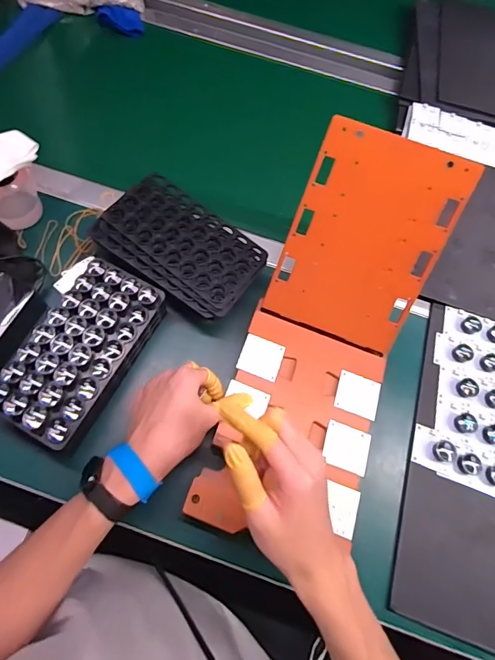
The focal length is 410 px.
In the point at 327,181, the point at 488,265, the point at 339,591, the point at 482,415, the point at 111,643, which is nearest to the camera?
the point at 111,643

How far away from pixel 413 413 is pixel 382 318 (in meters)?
0.130

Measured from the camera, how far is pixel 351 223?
17.67 inches

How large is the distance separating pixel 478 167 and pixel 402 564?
1.357 ft

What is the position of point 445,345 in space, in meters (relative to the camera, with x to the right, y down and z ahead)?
(0.262, 0.011, 0.567)

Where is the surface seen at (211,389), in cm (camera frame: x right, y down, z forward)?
(-4.1, 5.9, 48.2)

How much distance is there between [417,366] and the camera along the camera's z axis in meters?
0.557

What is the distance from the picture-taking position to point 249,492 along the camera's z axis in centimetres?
34.4

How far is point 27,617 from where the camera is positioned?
0.373 m

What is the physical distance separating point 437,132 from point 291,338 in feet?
1.521

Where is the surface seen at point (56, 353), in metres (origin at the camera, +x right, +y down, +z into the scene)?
(-0.203, 0.019, 0.438)

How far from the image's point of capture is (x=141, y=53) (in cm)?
75.0

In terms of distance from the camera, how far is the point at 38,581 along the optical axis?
1.235ft

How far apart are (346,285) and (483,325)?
22.3 centimetres

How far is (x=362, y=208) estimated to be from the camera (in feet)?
1.443

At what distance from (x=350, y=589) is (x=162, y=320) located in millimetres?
330

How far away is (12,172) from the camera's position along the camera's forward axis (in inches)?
17.80

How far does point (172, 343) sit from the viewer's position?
0.539 m

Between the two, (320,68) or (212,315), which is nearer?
(212,315)

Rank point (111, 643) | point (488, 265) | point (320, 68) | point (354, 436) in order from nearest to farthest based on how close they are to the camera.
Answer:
point (111, 643)
point (354, 436)
point (488, 265)
point (320, 68)

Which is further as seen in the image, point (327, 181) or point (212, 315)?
point (212, 315)

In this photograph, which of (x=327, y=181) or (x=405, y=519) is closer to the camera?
(x=327, y=181)

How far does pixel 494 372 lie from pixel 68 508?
0.519 meters
